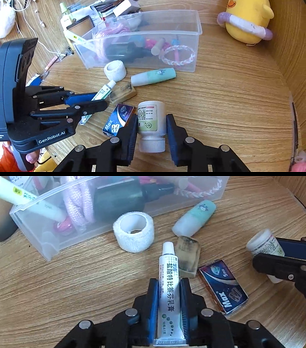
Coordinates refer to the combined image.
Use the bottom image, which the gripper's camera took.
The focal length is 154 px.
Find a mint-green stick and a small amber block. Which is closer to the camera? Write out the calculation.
Mint-green stick: at (194, 218), depth ≈ 16.7 cm
Small amber block: at (189, 259), depth ≈ 13.8 cm
Depths: 13.8 < 16.7
Closer to the camera: small amber block
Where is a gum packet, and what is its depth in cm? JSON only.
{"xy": [224, 289], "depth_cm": 12.4}
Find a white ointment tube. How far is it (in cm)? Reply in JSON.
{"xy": [168, 283], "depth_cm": 11.2}
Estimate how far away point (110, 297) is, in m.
0.123
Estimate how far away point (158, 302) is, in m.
0.106
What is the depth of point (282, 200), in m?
0.243
